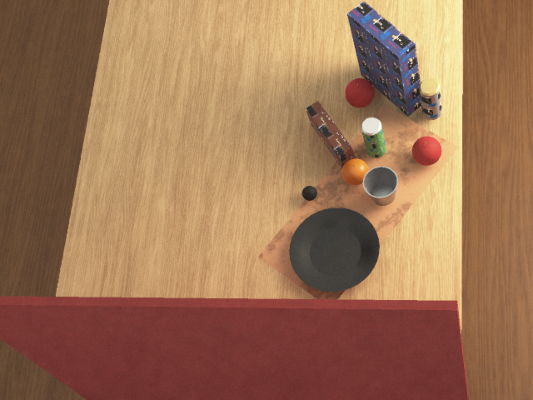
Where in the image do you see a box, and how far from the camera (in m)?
[386,57], 2.552 m

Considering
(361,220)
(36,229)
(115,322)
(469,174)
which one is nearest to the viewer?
(115,322)

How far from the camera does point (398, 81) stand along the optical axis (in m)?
2.596

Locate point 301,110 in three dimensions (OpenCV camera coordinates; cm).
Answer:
(9.8, -24.9, 281.0)

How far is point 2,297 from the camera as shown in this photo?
2199 mm

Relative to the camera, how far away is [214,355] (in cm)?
240.9

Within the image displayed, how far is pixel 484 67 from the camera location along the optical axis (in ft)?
11.828

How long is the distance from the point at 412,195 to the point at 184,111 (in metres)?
0.710

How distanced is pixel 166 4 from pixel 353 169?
2.830 feet

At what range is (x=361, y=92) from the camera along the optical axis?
2.713 m

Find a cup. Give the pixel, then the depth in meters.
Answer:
[381, 185], 2.655 meters

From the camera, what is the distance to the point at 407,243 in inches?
101.33

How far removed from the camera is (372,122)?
2.591 m

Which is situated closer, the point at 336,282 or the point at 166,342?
the point at 166,342

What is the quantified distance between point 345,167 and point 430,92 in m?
0.291

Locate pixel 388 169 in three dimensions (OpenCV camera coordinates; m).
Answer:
(0.313, -0.078, 2.592)

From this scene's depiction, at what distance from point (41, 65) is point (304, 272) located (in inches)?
74.70

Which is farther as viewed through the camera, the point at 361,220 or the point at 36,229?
the point at 36,229

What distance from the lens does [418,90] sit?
2.665 meters
